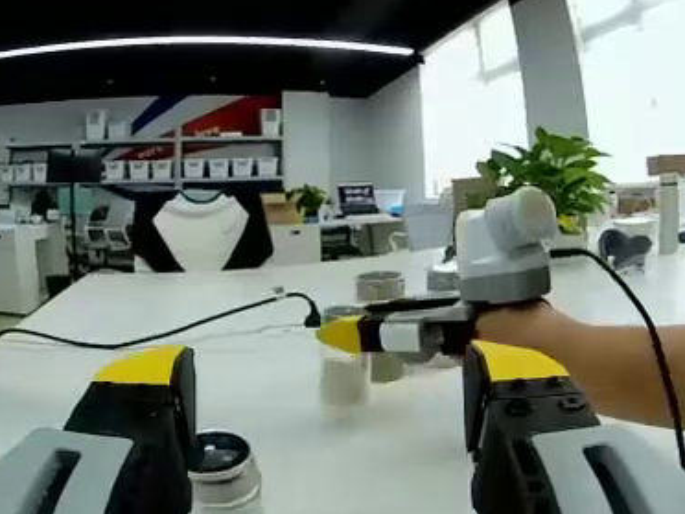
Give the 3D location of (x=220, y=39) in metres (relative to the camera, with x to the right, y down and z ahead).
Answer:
(-1.228, -2.106, 3.259)

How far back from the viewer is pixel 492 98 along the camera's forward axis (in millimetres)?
3217

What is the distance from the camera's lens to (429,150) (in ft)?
14.27

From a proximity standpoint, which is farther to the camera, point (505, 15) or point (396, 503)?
point (505, 15)

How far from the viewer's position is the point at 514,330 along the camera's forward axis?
9.27 inches

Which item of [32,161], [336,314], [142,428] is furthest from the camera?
[32,161]

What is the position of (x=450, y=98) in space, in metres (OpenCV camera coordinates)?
(1.191, -1.679, 3.843)

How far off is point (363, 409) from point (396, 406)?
3.4cm

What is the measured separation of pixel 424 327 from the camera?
262 millimetres

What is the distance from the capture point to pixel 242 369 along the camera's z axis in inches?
19.09

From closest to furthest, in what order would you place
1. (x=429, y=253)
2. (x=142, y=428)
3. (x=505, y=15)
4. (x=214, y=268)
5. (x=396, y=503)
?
(x=142, y=428)
(x=396, y=503)
(x=214, y=268)
(x=429, y=253)
(x=505, y=15)

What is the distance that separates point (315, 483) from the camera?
0.875ft

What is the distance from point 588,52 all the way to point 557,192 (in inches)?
84.29

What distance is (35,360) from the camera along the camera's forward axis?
410mm

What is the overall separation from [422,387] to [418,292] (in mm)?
446

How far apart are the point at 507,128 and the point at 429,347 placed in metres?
3.39

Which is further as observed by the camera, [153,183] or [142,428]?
[153,183]

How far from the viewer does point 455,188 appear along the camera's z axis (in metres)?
1.25

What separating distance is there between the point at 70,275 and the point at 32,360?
13.169ft

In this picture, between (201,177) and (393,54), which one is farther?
(201,177)

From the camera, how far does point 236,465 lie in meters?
0.17

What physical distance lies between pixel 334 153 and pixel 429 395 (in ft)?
17.52

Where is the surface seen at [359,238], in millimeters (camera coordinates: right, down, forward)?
(193, -202, 4289)
